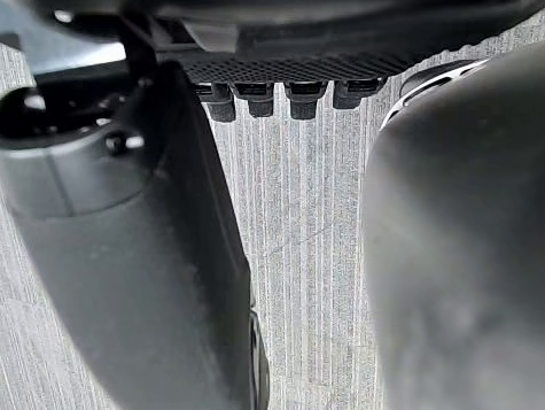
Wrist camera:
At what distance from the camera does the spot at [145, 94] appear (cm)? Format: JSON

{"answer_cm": 5.2}

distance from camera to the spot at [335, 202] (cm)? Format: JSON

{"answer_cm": 70.4}

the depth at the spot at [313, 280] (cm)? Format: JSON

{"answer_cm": 77.6}

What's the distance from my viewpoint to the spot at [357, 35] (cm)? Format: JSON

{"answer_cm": 5.7}

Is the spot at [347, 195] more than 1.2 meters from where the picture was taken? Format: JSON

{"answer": false}

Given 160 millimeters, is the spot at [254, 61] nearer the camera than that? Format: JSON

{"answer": true}

